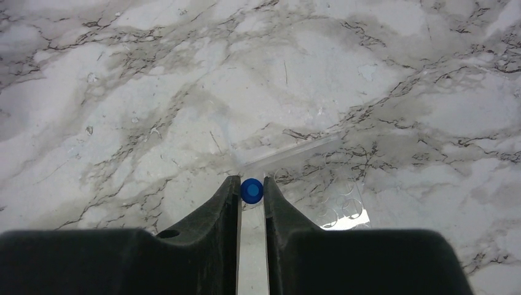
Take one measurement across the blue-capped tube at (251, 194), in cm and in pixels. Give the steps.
True size ≈ 1.4 cm
Edge pixels: (251, 178), (251, 204)
Size in pixels = 204 − 178 = 26 px
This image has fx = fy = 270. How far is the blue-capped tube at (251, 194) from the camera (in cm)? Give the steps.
Distance from the camera = focal length × true size / size in pixels = 270 × 1.4 / 26 = 14.5 cm
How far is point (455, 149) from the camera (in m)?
0.220
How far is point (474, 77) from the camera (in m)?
0.220
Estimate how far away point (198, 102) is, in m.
0.227
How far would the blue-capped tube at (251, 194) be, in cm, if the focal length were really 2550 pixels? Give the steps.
Distance from the camera = focal length × true size / size in pixels = 2550 × 1.4 / 26 = 137.3 cm
